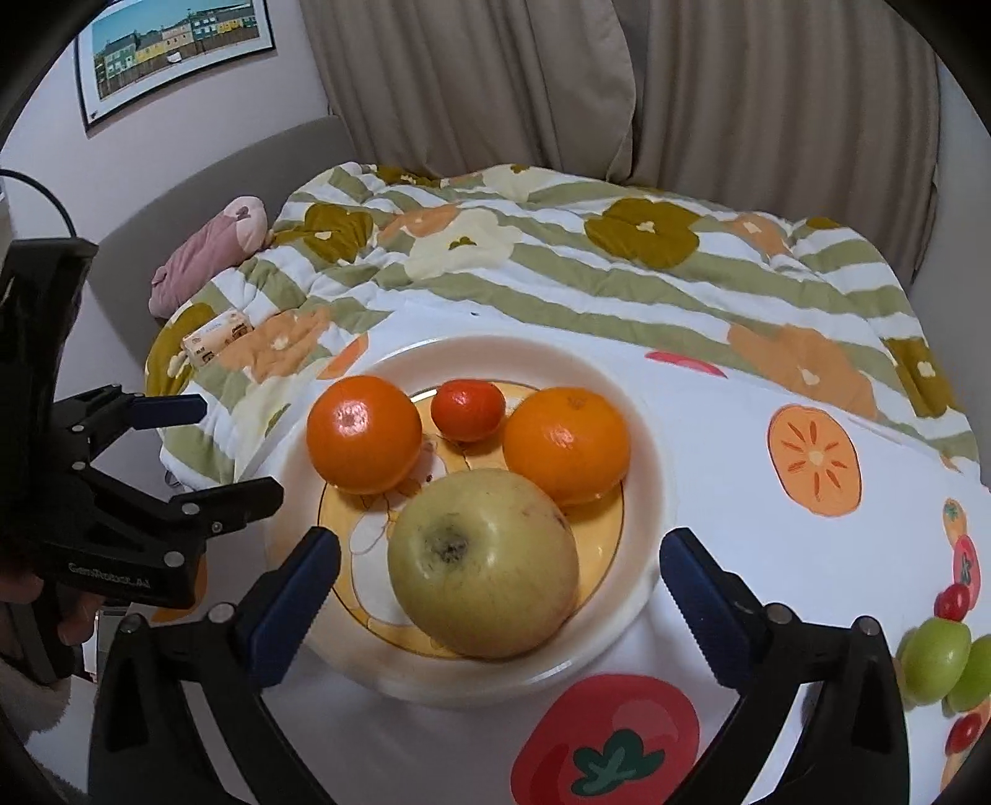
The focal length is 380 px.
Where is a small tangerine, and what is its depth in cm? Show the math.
Pixel: (467, 410)
Opposite edges: (468, 379), (468, 444)
Size in the image = 444 - 379 = 65 px
Physical size ≈ 3.3 cm
Distance from the camera = focal length * physical size / size in the image = 380 * 3.3 / 65 = 19.3 cm
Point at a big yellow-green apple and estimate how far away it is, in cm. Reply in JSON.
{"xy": [486, 561], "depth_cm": 10.9}
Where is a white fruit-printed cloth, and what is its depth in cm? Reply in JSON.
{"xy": [743, 446], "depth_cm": 19.1}
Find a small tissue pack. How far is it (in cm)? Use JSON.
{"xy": [217, 338], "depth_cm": 59.9}
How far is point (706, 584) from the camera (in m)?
0.080
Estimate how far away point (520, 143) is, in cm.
95.5
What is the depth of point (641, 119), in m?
0.734
